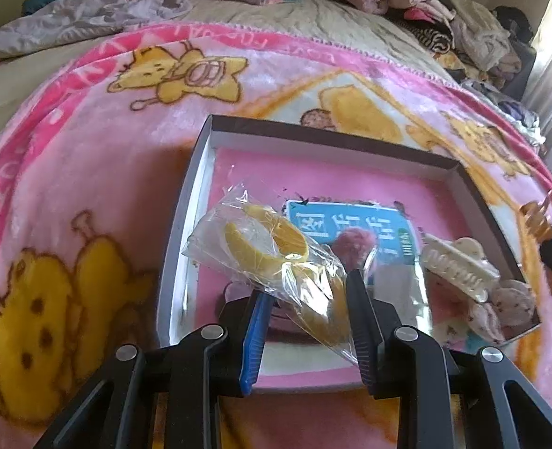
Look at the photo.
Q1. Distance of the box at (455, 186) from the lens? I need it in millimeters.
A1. 308 millimeters

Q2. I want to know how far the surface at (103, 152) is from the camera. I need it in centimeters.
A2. 24.7 centimeters

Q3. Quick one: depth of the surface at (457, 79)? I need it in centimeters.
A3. 120.0 centimeters

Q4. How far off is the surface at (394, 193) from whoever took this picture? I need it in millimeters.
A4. 289 millimeters

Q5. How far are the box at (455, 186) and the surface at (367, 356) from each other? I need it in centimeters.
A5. 31.8 centimeters

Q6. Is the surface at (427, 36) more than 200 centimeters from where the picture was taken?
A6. no

